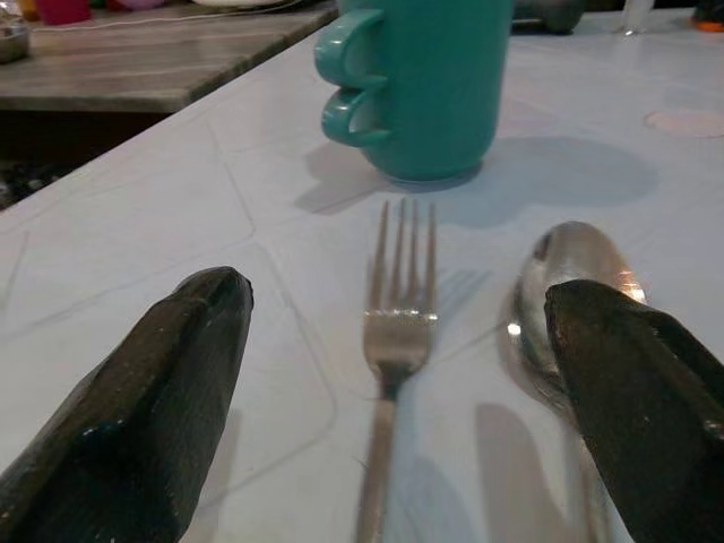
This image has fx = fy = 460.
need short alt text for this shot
Fork, spoon and teal mug on white surface
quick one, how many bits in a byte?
8 bits
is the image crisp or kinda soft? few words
Somewhat soft and grainy
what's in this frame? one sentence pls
Two dark gripper fingers are over a white surface with a metal fork, a metal spoon and a teal mug-like item with two handle loops behind them.
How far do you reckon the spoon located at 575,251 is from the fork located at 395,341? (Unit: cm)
6.4 centimeters
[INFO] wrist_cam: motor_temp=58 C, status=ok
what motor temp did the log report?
58 C
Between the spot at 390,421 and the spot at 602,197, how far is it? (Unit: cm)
15.4 centimeters
